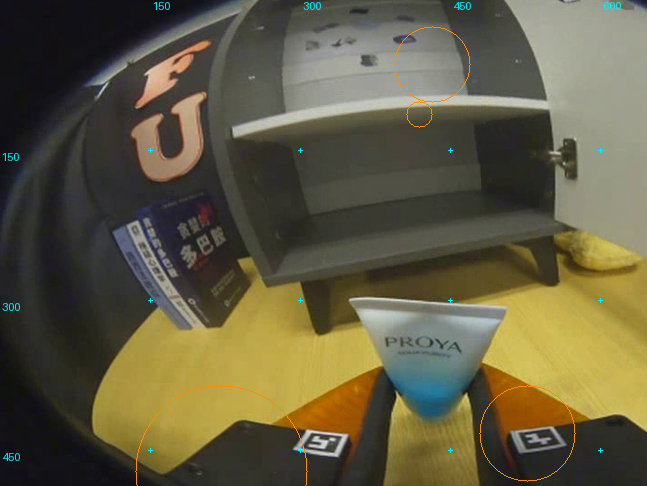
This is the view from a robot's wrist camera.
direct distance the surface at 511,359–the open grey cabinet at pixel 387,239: 21.3 cm
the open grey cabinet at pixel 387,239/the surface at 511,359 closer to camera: the surface at 511,359
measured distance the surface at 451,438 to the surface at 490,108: 41.9 cm
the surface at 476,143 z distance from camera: 53.4 cm
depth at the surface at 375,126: 46.3 cm
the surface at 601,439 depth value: 3.5 cm
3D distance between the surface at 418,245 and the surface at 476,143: 38.7 cm
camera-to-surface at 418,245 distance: 31.3 cm
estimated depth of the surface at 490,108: 30.0 cm
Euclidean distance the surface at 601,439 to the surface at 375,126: 51.4 cm
